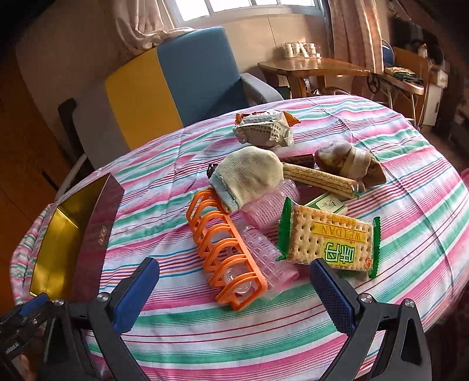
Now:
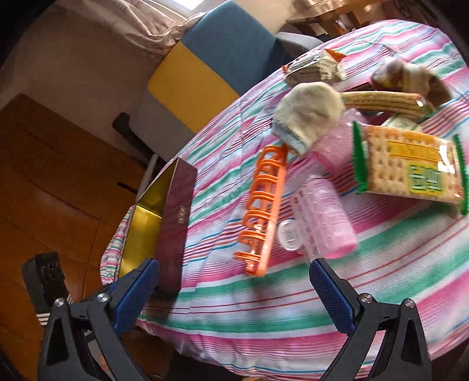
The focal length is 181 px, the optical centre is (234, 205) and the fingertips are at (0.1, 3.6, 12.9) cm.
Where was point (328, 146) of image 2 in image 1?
[257, 209]
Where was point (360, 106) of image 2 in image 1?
[297, 178]
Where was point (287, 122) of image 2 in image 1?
[228, 180]
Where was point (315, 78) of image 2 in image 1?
[264, 137]
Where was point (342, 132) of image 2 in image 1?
[274, 199]
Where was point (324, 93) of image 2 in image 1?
[270, 163]
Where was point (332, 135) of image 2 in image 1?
[264, 200]
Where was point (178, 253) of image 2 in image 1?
[96, 274]
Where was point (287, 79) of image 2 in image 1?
[237, 130]
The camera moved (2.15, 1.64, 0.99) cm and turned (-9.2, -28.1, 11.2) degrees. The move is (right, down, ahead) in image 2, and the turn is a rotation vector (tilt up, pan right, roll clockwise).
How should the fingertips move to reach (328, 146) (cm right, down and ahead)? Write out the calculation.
In image 1: (257, 209)
Lens distortion: too large to triangulate
Estimated depth ≈ 13.6 cm
Right of the camera ≈ 8.2 cm
Down from the camera ≈ -5.2 cm
From the fingertips = (right, down, depth) - fingertips = (8.2, -5.2, 13.6) - (0.1, 3.6, 12.9) = (8.1, -8.8, 0.7) cm
If I closed now, would that point be between the fingertips? no
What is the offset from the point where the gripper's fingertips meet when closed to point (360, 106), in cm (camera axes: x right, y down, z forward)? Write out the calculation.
In image 1: (297, 178)
Lens distortion: too large to triangulate
Estimated depth ≈ 12.0 cm
Right of the camera ≈ 12.0 cm
Down from the camera ≈ -9.5 cm
From the fingertips = (right, down, depth) - fingertips = (12.0, -9.5, 12.0) - (0.1, 3.6, 12.9) = (11.9, -13.1, -0.9) cm
If I closed now, would that point be between the fingertips? no
